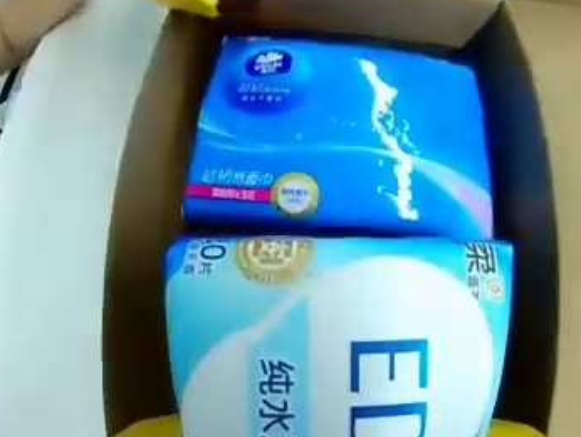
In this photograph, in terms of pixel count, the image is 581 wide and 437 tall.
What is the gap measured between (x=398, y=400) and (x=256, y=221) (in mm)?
92

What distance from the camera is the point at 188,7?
115 mm

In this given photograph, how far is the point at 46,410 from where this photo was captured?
17.4 cm

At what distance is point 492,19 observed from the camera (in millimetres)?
136

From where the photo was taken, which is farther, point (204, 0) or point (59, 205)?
point (59, 205)

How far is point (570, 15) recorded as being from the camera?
0.111 metres

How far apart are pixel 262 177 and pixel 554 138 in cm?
11.6

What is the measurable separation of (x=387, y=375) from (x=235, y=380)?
0.106 ft

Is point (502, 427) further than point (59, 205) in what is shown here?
No

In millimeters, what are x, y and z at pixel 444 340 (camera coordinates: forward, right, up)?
(67, 33, -25)

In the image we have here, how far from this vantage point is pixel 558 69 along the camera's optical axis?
0.109 meters

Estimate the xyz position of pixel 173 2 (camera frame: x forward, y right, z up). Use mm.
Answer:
(114, -47, 86)

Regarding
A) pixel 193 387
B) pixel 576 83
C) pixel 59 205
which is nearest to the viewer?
pixel 193 387

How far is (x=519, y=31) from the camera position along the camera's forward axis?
0.388 ft

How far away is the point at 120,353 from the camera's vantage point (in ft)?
0.340

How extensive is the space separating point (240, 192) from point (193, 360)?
78mm

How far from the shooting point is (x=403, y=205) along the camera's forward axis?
135 millimetres

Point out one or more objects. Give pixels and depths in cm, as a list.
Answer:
- blue tissue pack [341, 128]: 14.2 cm
